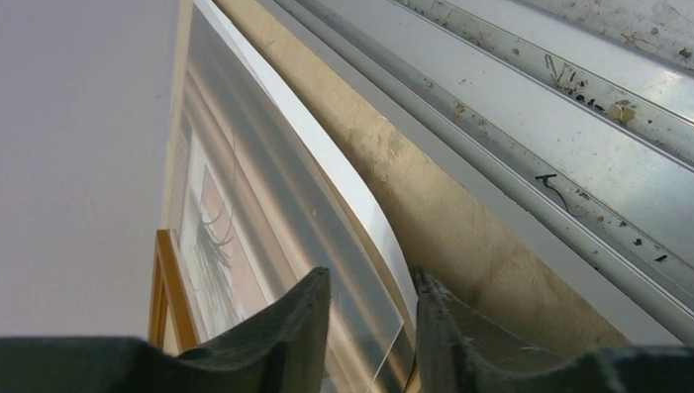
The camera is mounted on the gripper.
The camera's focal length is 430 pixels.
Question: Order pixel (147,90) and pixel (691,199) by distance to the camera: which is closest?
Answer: pixel (691,199)

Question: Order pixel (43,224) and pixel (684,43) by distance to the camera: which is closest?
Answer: pixel (684,43)

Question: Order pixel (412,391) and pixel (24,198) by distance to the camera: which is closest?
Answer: pixel (412,391)

